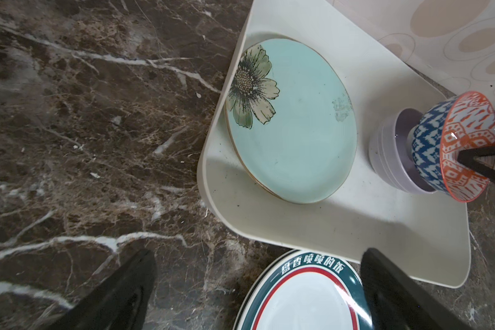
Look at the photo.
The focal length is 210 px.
**Question:** Turning the camera which way, right or left, would fail to move the red-white patterned bowl at (457, 125) toward the centre of the frame?
A) right B) left
**Answer:** B) left

**Question:** If you cut the photo in half but wanted to keep the red-white patterned bowl at (457, 125), which half would you keep, left or right?
A) left B) right
**Answer:** B) right

